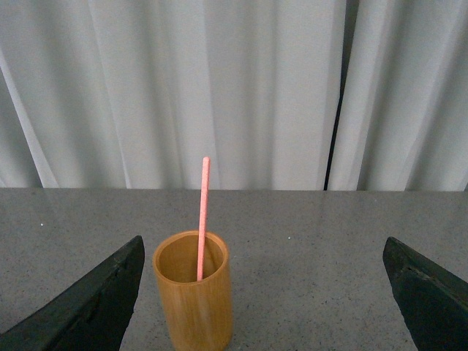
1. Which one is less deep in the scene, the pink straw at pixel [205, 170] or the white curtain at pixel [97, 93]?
pink straw
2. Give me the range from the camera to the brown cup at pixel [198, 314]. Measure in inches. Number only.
11.4
